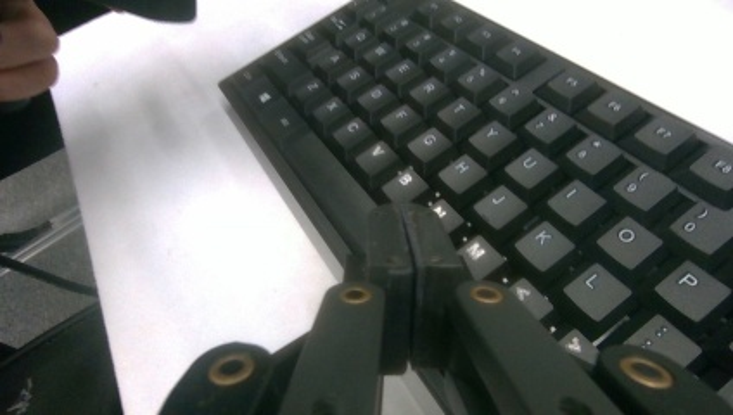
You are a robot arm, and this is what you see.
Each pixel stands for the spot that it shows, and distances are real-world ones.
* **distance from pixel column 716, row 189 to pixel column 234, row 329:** 17 cm
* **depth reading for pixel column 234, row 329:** 15 cm
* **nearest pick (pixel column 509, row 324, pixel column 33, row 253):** Pixel column 509, row 324
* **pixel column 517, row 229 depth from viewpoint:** 12 cm
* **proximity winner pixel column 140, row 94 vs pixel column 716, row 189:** Pixel column 716, row 189
